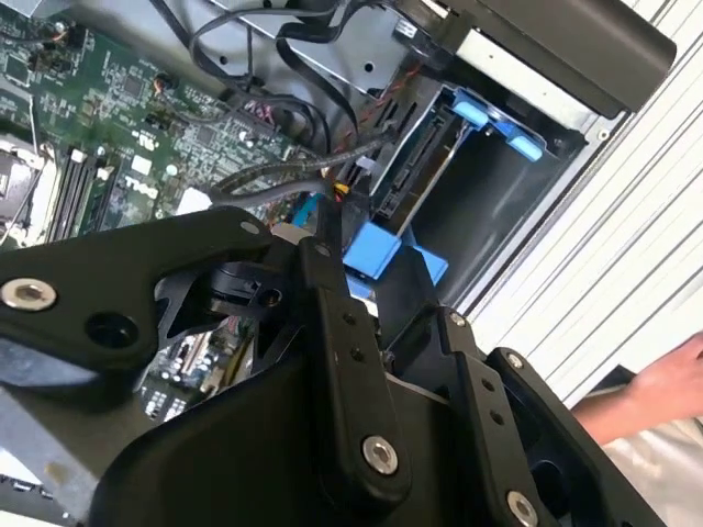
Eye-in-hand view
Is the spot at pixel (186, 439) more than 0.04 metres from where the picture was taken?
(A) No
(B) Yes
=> B
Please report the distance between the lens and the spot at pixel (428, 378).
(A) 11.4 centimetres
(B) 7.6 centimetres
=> A
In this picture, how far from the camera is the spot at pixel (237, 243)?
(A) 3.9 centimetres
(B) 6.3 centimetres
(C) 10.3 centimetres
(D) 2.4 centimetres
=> C
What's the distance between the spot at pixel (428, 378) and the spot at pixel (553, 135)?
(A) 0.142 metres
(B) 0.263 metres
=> A
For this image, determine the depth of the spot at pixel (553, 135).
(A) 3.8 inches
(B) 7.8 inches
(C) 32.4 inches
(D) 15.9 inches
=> B
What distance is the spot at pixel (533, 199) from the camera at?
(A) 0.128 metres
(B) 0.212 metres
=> B
